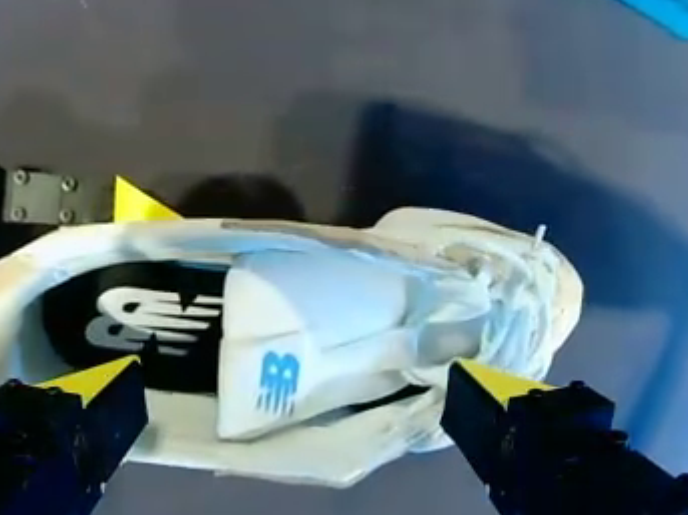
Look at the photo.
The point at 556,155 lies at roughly twenty-eight centimetres from the camera.
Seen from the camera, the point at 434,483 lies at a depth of twenty-six centimetres.
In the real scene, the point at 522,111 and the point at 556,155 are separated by four centimetres, point to point.
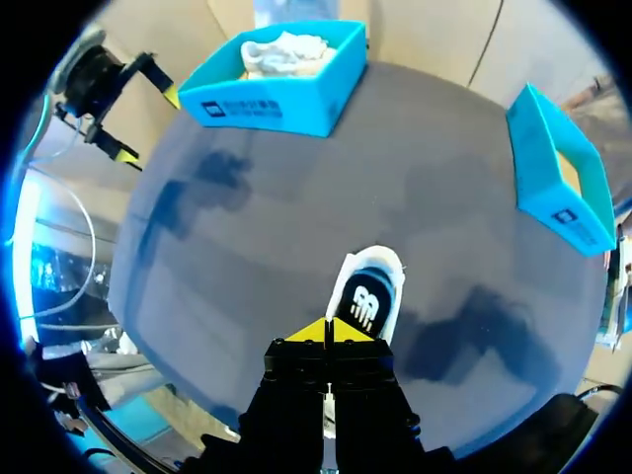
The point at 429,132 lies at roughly thirty-four centimetres from the camera.
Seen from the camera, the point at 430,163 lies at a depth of thirty-two centimetres.
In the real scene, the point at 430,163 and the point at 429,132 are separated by eight centimetres, point to point.
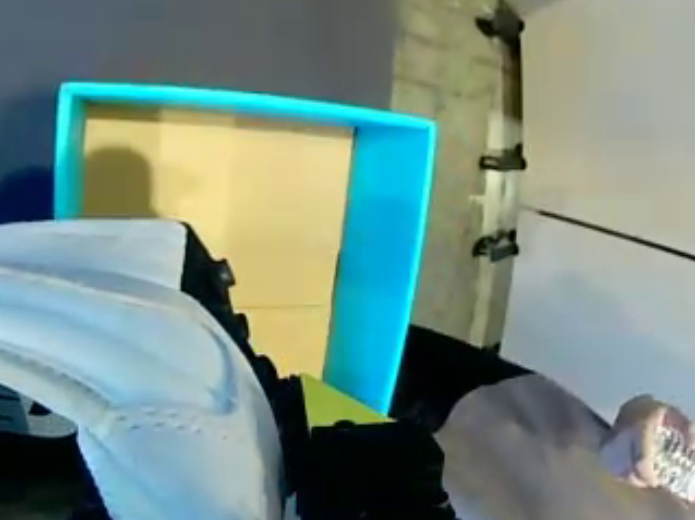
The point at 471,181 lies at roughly one hundred sixty-six centimetres from the camera.
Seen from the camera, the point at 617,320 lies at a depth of one hundred thirty centimetres.
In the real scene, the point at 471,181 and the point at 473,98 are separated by thirty centimetres, point to point.
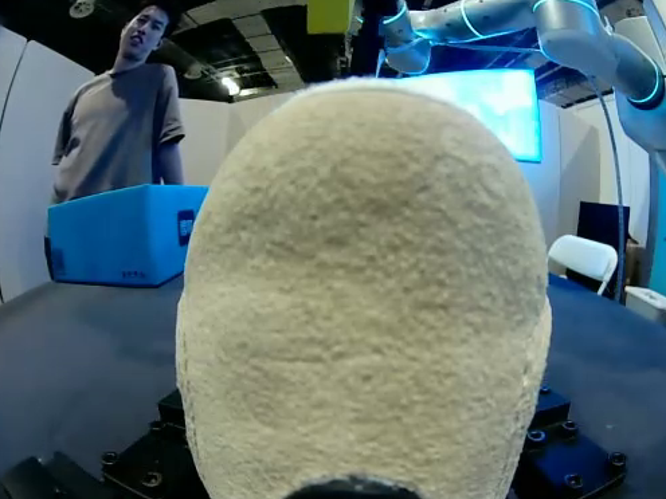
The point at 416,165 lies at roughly four centimetres from the camera.
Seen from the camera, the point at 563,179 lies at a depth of one hundred eighty-five centimetres.
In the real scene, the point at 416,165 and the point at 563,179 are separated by two hundred seventy-seven centimetres, point to point.
